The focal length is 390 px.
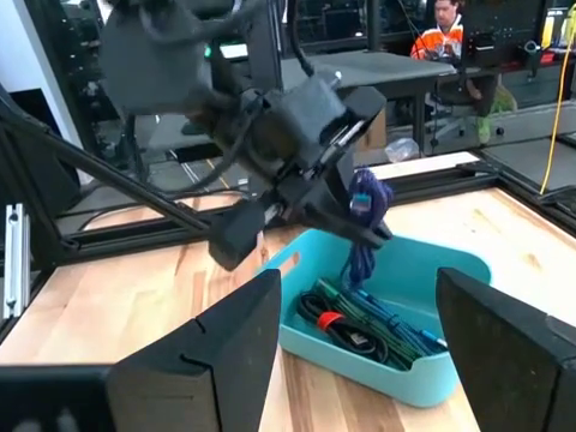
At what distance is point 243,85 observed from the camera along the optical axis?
0.841 ft

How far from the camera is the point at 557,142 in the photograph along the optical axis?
2.96 metres

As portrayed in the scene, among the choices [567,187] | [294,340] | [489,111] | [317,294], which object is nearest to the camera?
[294,340]

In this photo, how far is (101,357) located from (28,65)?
3137mm

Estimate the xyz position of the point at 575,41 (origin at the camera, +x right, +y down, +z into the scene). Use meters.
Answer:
(1.763, -1.075, 2.201)

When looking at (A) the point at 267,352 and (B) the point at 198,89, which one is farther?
(B) the point at 198,89

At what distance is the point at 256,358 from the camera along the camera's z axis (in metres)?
0.08

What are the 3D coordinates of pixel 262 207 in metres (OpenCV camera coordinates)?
(-0.018, -0.007, 0.287)

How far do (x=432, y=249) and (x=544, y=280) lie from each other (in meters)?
0.16

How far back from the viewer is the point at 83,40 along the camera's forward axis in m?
3.15

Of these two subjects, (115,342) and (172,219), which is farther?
(172,219)

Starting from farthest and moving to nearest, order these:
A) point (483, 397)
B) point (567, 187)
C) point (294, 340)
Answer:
1. point (567, 187)
2. point (294, 340)
3. point (483, 397)

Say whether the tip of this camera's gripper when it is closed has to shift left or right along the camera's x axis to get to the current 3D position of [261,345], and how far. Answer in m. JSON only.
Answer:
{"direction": "left", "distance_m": 0.027}

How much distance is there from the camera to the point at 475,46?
1957 millimetres

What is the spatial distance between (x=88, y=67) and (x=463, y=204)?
3427mm

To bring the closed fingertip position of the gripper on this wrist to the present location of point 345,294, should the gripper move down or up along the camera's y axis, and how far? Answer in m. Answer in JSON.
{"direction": "down", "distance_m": 0.066}

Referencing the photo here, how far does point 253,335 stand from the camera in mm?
79

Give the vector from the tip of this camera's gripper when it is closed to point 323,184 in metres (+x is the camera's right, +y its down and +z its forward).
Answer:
(0.005, -0.041, 0.175)

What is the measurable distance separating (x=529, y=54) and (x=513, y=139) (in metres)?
1.27

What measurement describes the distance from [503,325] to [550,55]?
2.64 metres

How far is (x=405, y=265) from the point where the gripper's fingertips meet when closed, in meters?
0.32

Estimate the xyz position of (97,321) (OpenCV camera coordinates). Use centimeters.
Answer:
(-22.3, 12.4, 48.2)

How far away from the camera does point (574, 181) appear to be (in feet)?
7.66

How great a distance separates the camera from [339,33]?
10.595ft

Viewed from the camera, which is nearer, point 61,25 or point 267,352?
point 267,352

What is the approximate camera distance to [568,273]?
425 mm

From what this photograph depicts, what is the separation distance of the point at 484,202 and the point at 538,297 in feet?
0.77
